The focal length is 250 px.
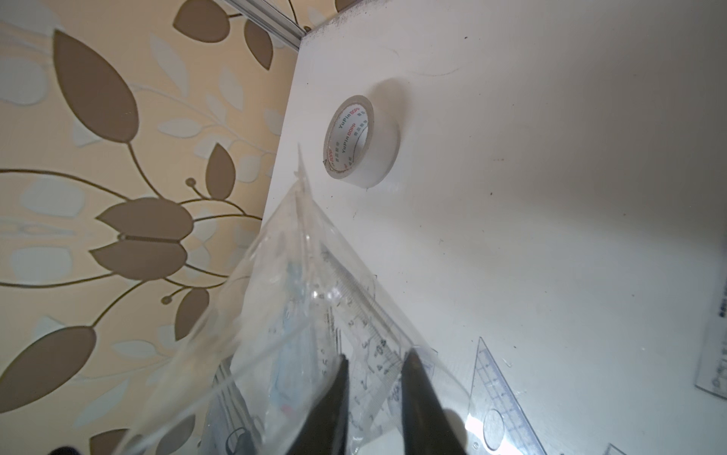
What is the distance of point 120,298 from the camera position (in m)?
0.483

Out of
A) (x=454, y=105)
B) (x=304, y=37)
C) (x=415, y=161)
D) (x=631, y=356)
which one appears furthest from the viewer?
(x=304, y=37)

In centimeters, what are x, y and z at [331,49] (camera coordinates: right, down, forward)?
(-6.7, -28.8, 45.3)

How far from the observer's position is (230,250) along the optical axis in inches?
23.69

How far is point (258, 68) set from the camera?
1.893 feet

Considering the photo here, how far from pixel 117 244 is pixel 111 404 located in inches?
11.93

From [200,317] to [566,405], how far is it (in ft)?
2.204

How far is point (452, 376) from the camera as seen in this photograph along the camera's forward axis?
22.5 cm

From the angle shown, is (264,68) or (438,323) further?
(264,68)

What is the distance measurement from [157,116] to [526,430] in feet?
2.213

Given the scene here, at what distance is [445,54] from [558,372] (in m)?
0.290

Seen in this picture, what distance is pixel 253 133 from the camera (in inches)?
23.37

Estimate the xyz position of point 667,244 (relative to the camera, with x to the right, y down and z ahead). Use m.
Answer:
(0.174, 0.012, 0.148)

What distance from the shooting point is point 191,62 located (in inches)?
19.59

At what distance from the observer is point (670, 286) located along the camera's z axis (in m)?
0.145

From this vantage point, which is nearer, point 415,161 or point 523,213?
point 523,213

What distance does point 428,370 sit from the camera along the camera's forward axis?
242mm
